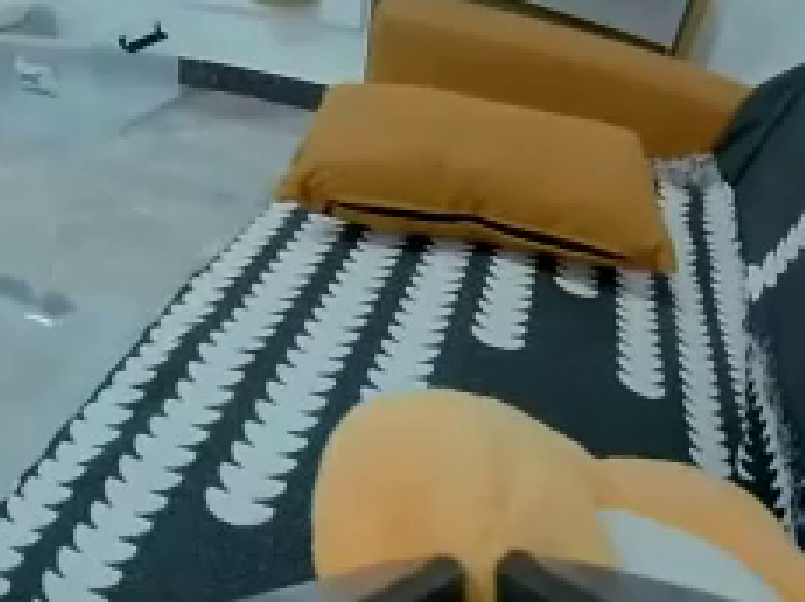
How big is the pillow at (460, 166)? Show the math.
Real size: about 32.4 cm
Endpoints: (307, 142), (656, 198)
Size in the image = sqrt((656 - 307)^2 + (198 - 142)^2) = 353 px
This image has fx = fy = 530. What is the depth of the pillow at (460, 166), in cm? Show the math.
Depth = focal length * real size / size in the image = 530 * 32.4 / 353 = 48.6 cm
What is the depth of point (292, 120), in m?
1.510
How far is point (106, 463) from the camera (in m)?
0.300
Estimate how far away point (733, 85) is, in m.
0.663
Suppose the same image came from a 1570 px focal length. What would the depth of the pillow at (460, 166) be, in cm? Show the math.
Depth = focal length * real size / size in the image = 1570 * 32.4 / 353 = 144.1 cm
